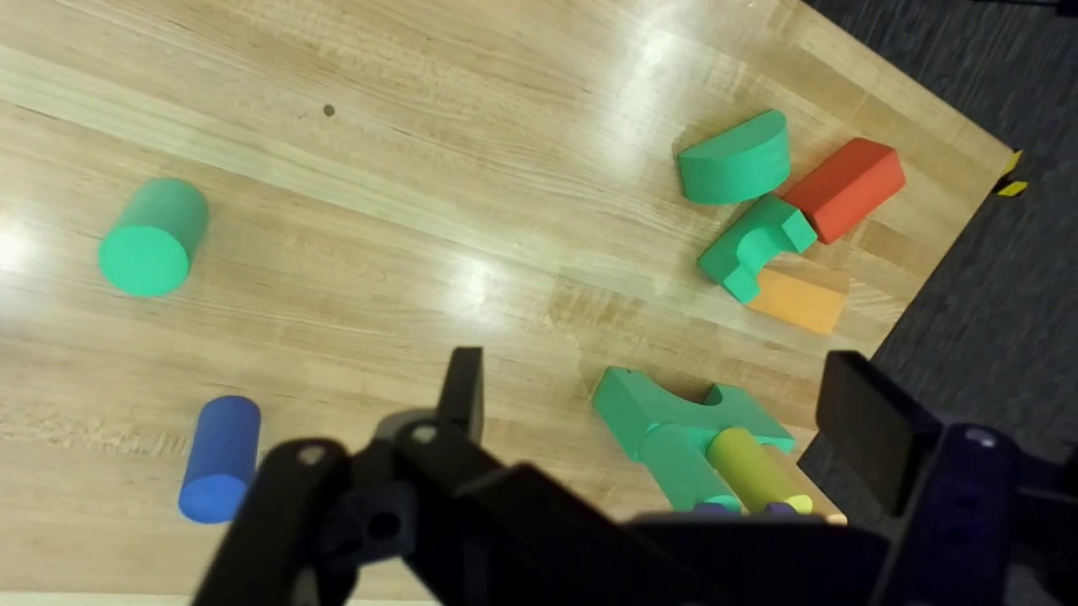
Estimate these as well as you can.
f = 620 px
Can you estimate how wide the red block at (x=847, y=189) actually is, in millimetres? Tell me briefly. The red block at (x=847, y=189) has a width of 52 millimetres.
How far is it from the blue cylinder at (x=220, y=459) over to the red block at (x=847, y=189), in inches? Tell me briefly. From the blue cylinder at (x=220, y=459) to the red block at (x=847, y=189) it is 17.9 inches.
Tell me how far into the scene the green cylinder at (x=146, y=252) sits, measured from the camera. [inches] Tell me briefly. From where the picture was taken, the green cylinder at (x=146, y=252) is about 11.2 inches away.
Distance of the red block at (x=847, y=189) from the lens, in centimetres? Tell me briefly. The camera sees the red block at (x=847, y=189) at a depth of 45.0 centimetres.
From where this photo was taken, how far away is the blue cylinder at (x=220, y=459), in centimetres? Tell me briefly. The distance from the camera to the blue cylinder at (x=220, y=459) is 36.2 centimetres.
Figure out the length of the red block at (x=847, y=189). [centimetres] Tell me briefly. Taking its longest dimension, the red block at (x=847, y=189) measures about 7.8 centimetres.
